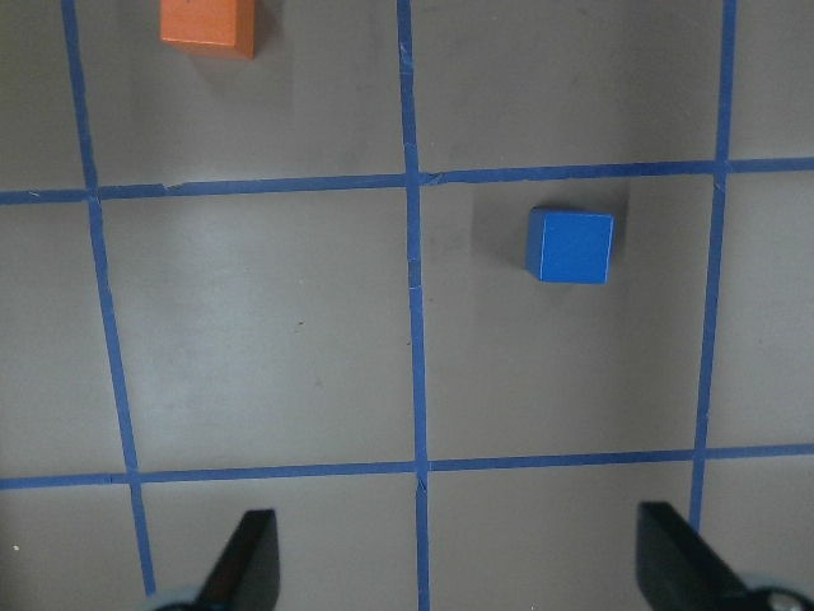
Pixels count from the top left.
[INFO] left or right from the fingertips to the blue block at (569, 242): right
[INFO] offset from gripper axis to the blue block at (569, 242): right by 0.099 meters, then up by 0.079 meters
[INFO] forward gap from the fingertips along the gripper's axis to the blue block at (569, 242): 0.262 meters
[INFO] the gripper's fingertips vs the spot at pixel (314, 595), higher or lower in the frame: higher
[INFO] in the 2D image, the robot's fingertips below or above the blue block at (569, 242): below
